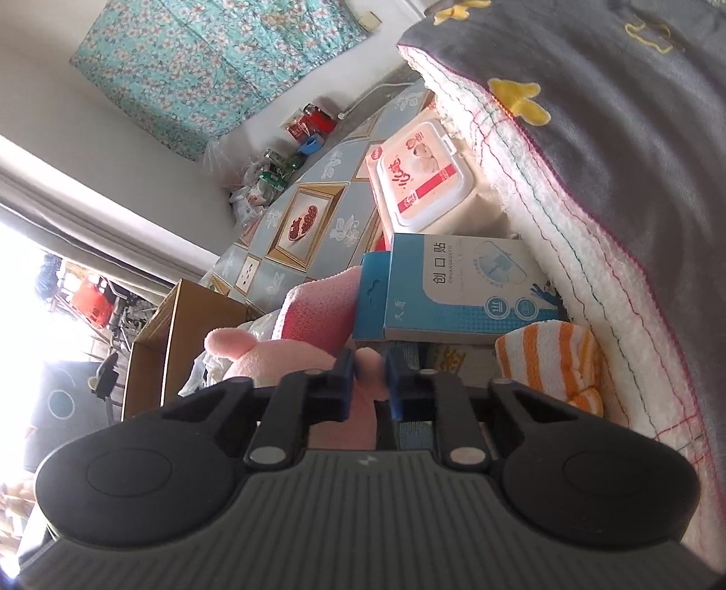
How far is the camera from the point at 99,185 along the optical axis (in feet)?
4.138

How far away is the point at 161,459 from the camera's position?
0.048 meters

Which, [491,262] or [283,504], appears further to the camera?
[491,262]

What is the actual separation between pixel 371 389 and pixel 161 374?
2.174 feet

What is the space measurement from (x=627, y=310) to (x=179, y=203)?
1993 millimetres

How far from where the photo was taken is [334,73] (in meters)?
1.563

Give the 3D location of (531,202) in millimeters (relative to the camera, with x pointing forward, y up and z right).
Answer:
(197, 47, 105)

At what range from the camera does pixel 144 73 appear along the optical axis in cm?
131.6

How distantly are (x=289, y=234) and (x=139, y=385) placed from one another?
0.446 meters

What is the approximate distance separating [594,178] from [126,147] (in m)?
2.107

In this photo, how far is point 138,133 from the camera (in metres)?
1.564

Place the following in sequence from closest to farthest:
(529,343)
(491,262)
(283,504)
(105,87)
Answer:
(283,504), (529,343), (491,262), (105,87)

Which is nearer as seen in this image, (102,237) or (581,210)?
(581,210)

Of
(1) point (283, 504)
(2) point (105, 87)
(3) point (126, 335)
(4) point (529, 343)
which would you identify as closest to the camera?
(1) point (283, 504)

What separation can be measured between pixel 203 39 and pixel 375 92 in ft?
3.202

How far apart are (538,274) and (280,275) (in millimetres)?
378

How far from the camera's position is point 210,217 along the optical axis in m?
1.825

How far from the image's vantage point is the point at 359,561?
0.033m

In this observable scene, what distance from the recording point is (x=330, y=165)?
532mm

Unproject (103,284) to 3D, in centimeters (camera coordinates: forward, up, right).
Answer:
(187.1, -5.6, -188.0)

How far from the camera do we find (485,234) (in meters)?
0.246

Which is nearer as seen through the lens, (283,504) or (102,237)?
(283,504)

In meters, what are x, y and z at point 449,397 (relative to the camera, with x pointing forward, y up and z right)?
(0.081, -0.031, 0.021)
